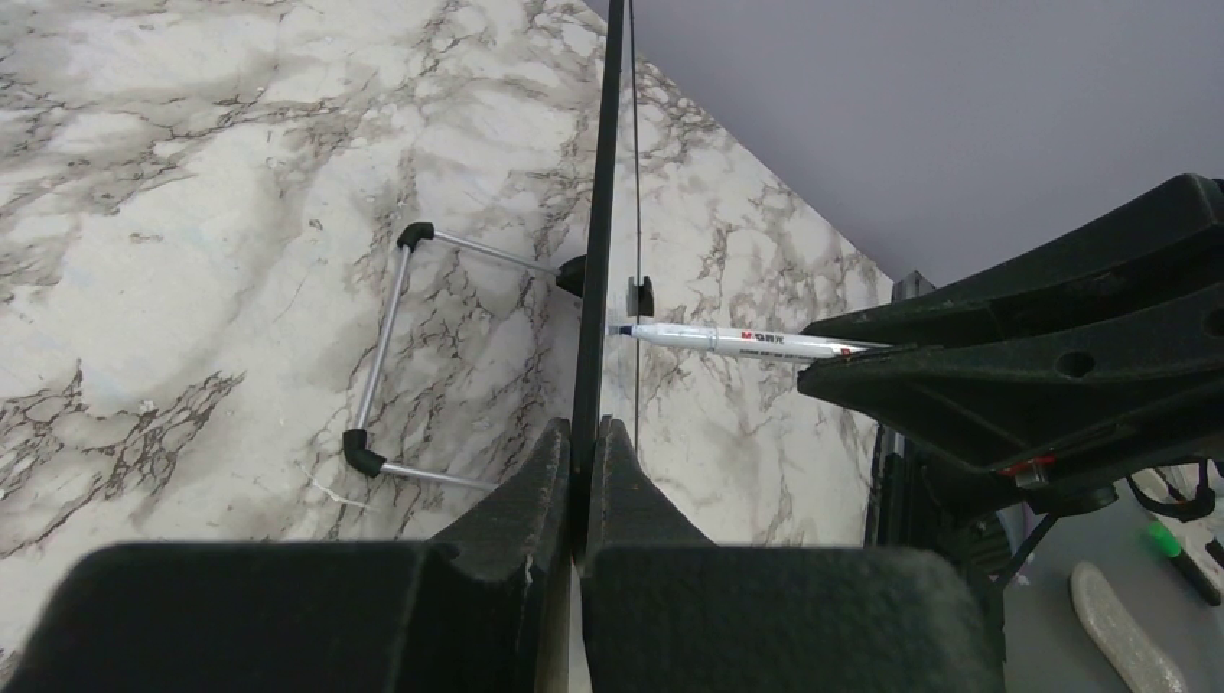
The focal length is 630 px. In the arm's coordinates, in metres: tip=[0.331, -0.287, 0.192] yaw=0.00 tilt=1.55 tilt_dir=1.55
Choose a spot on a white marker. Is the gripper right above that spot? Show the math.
White marker: at (822, 347)
Going straight down, the gripper lands at: (398, 616)
Gap right in the image ≈ 0.088 m
Gap up in the image ≈ 0.058 m
Image right, in the arm's axes = (cos(yaw), sin(yaw)) = (cos(0.00), sin(0.00)) = (1.000, 0.000)
Image up, in the arm's axes = (-sin(yaw), cos(yaw)) = (0.000, 1.000)
Move = gap right * image right + gap up * image up = 0.088 * (1.000, 0.000) + 0.058 * (0.000, 1.000) = (0.088, 0.058) m
Goal = tip + move = (0.331, -0.287) + (0.088, 0.058) = (0.419, -0.229) m
Length of the move = sqrt(0.088^2 + 0.058^2) = 0.105 m
Lined up (within 0.02 m)? 0.105 >= 0.02, so no
